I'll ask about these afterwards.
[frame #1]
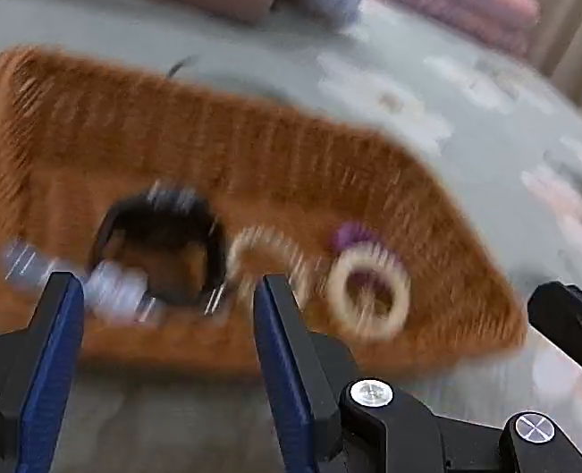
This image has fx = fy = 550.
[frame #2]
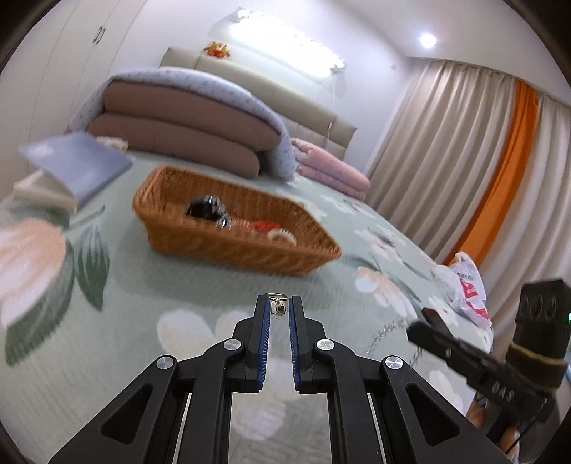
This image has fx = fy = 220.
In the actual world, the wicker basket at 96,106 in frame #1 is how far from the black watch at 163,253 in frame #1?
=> 10.9 cm
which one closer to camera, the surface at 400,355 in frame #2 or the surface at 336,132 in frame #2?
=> The surface at 400,355 in frame #2
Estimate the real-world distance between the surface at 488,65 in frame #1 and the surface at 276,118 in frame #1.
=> 106.5 cm
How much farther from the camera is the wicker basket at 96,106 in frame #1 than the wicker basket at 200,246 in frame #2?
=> 5.1 cm
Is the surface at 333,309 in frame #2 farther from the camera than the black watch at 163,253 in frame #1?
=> Yes
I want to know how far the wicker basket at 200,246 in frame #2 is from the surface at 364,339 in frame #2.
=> 24.5 cm
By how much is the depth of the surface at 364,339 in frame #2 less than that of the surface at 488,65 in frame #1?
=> 96.4 cm
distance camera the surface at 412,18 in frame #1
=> 124.7 cm
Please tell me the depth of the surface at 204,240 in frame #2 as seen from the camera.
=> 23.5 cm
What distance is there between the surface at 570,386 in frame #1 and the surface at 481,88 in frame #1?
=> 72.5 cm
